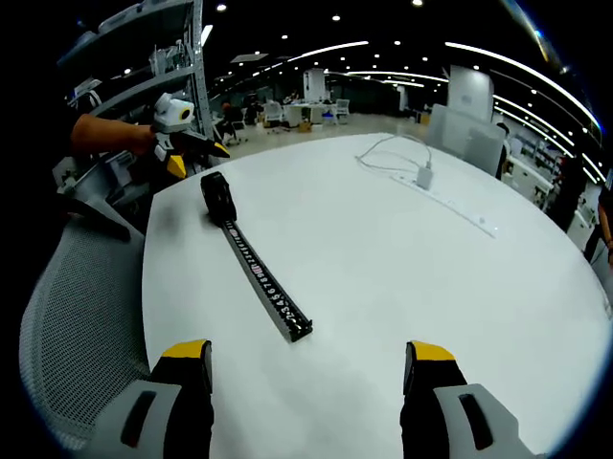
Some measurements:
Would you say the surface at (302, 186) or the surface at (327, 81) is farther from the camera? -> the surface at (327, 81)
Which has the larger distance to the camera, the surface at (420, 191) or the surface at (254, 131)? -> the surface at (254, 131)
checking depth order, the surface at (320, 204) or the surface at (237, 404) nearer the camera? -> the surface at (237, 404)
Please determine how far apart the surface at (320, 204) and the surface at (254, 131) are. -> 479.0 centimetres
